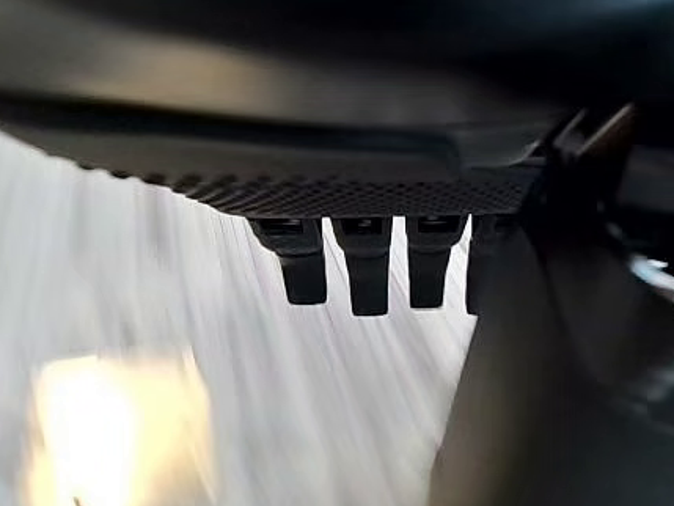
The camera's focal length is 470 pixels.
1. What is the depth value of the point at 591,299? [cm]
It's roughly 5.9 cm from the lens.
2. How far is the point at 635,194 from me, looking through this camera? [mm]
Looks like 55 mm.
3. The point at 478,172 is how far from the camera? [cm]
The depth is 7.1 cm.
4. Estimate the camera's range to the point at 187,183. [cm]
The point at 187,183 sits about 8.0 cm away.
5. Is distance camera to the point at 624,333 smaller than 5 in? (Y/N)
Y
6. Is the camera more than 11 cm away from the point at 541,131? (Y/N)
N
